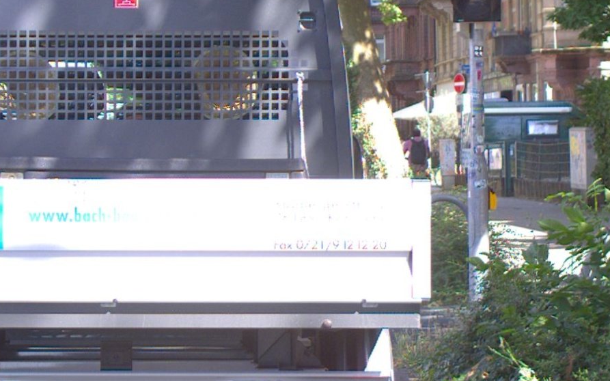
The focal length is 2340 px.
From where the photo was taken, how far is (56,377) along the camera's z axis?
29.1ft

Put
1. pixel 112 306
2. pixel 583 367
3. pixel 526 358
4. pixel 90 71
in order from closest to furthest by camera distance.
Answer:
pixel 112 306 < pixel 90 71 < pixel 583 367 < pixel 526 358

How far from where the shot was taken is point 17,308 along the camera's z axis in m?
7.63

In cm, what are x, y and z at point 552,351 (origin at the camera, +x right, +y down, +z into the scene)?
(131, 85, 1250)

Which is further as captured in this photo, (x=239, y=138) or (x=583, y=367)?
(x=583, y=367)

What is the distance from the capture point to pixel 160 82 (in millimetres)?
9986

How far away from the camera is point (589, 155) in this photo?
54471 mm

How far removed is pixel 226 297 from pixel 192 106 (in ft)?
8.15

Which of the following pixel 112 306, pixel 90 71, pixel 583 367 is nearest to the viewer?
pixel 112 306

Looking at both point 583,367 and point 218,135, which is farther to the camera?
point 583,367

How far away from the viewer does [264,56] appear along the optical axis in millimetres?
10105

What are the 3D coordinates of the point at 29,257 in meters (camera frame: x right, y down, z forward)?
(-0.91, 0.22, 7.66)

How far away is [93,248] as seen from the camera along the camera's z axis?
7.68 meters

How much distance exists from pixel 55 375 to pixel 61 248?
1.31 m

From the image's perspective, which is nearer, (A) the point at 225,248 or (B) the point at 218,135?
(A) the point at 225,248

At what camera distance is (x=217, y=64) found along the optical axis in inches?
399

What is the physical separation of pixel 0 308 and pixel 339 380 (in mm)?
1351

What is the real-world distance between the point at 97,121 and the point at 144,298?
2.49 m

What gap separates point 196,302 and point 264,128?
8.25 ft

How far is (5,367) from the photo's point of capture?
913cm

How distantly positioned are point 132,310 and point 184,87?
2524 millimetres

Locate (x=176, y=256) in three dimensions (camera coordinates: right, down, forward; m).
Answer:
(-0.42, 0.22, 7.67)

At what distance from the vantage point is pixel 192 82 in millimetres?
10052
